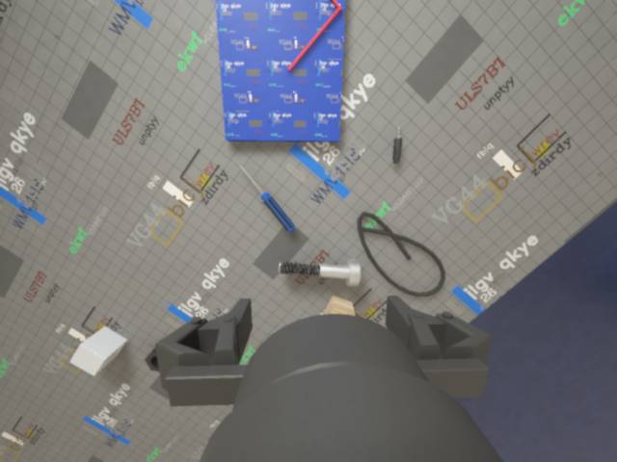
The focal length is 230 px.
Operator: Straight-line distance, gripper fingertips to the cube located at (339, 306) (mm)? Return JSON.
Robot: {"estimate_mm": 208}
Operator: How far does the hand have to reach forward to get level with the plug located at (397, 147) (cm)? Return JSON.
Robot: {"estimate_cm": 17.8}
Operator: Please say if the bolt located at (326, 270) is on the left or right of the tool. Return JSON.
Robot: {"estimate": "right"}
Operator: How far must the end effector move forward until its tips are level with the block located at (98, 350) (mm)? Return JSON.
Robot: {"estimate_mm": 192}
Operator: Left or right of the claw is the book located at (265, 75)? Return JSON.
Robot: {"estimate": "left"}
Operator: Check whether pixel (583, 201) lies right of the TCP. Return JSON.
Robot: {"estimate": true}
